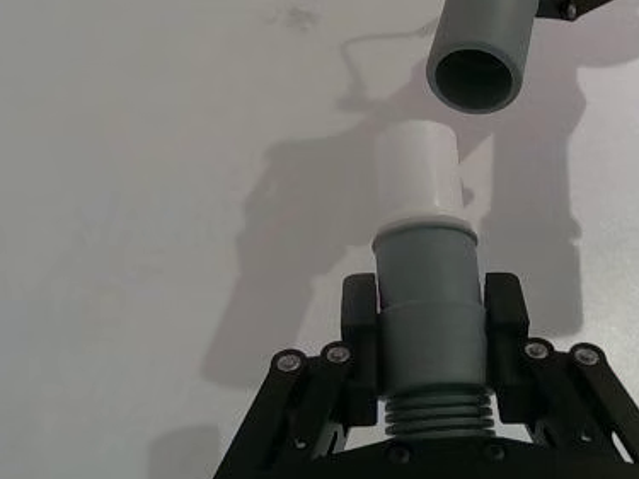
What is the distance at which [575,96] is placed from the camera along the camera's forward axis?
1.356 ft

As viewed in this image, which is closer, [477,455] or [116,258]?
[477,455]

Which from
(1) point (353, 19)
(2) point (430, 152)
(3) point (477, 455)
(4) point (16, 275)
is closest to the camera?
(3) point (477, 455)

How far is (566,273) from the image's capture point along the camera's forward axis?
33.3 centimetres

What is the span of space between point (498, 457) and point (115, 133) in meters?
0.261

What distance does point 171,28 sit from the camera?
1.251ft

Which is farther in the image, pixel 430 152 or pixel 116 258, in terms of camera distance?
pixel 116 258

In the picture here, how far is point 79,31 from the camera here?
14.36 inches

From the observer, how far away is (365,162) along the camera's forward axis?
0.351m

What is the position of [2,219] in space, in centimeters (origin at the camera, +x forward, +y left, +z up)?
(29.2, 12.8, 0.9)

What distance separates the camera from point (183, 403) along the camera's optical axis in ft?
0.855

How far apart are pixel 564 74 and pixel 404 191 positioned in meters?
0.304

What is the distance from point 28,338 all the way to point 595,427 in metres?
0.211

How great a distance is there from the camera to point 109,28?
1.218ft

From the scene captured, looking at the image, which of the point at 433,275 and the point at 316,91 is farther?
the point at 316,91

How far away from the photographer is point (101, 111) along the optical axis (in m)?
0.336

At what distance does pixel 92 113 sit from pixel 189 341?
130 millimetres

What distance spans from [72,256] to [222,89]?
12.3 cm

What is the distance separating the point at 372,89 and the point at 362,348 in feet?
0.833

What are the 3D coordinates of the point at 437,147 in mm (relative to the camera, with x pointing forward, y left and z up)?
(177, -32, 25)

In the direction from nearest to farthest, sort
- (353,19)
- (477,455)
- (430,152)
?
(477,455) → (430,152) → (353,19)

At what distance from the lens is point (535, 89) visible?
1.347 feet

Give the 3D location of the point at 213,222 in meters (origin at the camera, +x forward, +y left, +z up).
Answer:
(0.311, 0.047, 0.008)
